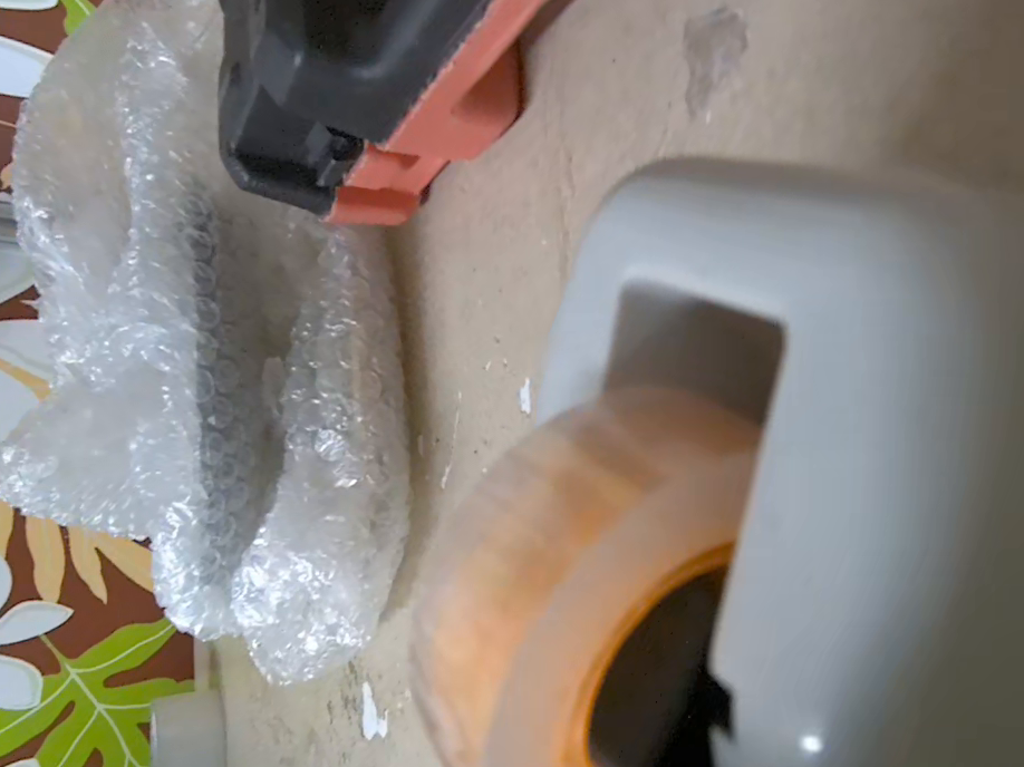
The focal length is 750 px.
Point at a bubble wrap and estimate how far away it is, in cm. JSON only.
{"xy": [215, 428], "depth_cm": 22.9}
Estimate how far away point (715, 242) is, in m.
0.07
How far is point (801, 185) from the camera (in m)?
0.06
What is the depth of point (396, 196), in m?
0.23
